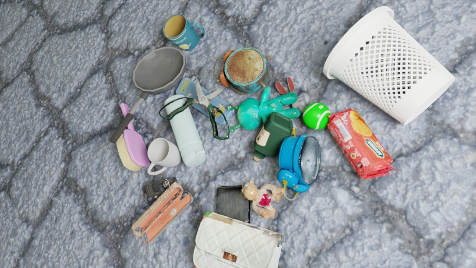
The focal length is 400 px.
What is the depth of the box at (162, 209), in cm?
108.3
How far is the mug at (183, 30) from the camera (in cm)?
122.5
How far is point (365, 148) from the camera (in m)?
0.85
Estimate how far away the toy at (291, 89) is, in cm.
102.6
